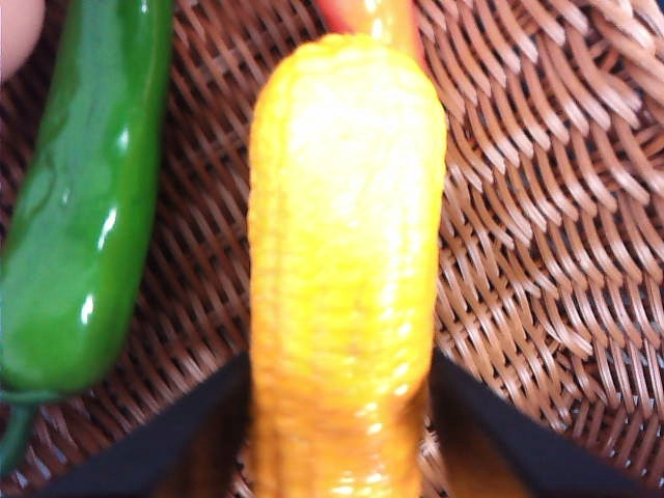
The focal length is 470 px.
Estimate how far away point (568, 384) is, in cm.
16.2
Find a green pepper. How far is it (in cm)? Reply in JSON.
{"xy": [84, 208], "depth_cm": 11.7}
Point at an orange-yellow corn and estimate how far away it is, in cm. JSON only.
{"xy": [342, 229], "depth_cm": 9.4}
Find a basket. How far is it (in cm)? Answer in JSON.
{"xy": [540, 260], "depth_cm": 15.5}
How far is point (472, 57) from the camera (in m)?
0.145
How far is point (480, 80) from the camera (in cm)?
14.6
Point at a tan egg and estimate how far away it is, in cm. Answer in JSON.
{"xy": [16, 31], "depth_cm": 12.1}
